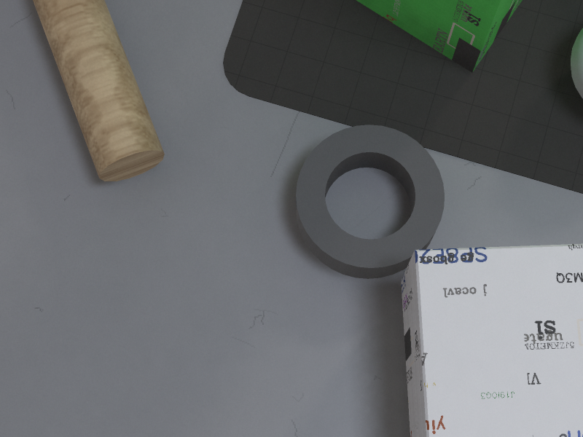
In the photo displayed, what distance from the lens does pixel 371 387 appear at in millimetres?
419

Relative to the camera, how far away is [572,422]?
0.36 m

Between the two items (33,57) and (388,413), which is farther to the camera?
(33,57)

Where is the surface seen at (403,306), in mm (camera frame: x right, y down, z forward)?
(40, 32, 421)

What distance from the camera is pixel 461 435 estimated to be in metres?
0.36

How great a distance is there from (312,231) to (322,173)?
2.1 centimetres

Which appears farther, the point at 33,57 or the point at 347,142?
the point at 33,57

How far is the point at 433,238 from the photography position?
1.417 feet

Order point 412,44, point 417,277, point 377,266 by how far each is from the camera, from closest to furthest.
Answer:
point 417,277, point 377,266, point 412,44

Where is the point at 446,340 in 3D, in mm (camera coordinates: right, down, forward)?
(49, 38, 369)

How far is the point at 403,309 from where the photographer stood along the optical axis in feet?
1.38

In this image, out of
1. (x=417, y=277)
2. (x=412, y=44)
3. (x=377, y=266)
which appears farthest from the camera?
(x=412, y=44)

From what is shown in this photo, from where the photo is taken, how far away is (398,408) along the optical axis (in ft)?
1.37

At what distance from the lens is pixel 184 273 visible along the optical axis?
0.43 m

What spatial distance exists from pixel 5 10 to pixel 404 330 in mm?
196

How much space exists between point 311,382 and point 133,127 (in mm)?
110

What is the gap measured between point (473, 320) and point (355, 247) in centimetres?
5.8

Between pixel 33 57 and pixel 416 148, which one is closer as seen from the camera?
pixel 416 148

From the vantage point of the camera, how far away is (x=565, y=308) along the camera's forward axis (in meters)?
0.37

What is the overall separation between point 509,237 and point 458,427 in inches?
3.72

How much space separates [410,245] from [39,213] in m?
0.14

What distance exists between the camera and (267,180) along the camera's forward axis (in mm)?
438

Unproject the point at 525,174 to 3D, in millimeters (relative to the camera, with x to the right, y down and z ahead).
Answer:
(87, -16, 437)
